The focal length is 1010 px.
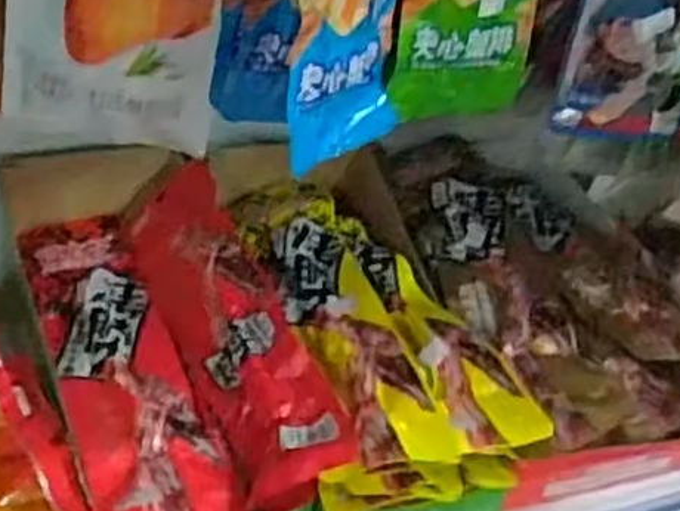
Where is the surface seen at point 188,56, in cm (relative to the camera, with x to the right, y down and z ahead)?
(-8.0, -10.5, 52.1)

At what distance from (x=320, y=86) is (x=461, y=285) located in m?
0.238

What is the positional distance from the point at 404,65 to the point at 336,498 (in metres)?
0.231

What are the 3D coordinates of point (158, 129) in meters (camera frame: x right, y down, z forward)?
(-0.100, -0.070, 0.546)

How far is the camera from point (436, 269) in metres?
0.687

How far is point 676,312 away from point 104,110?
384 millimetres

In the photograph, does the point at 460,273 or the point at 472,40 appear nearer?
the point at 472,40

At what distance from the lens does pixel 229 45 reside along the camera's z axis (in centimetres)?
50.3

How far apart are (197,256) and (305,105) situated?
18.1 cm

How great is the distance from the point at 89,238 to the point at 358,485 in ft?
0.821

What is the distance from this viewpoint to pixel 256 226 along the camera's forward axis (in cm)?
66.5

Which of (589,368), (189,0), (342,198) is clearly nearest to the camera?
(189,0)

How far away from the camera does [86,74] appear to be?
524mm

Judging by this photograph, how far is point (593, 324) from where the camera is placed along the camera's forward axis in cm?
66.1

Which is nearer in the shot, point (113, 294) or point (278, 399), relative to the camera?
point (278, 399)

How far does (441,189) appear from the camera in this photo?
726 millimetres

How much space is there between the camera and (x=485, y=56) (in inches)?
21.39

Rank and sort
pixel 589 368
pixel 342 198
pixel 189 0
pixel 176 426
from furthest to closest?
pixel 342 198
pixel 589 368
pixel 176 426
pixel 189 0

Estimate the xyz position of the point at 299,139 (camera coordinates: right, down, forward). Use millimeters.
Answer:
(-19, -55, 471)

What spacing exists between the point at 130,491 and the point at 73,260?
0.186m

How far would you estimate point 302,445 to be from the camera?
526 mm

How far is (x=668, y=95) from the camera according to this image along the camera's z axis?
0.556 m

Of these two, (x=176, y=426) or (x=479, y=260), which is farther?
(x=479, y=260)
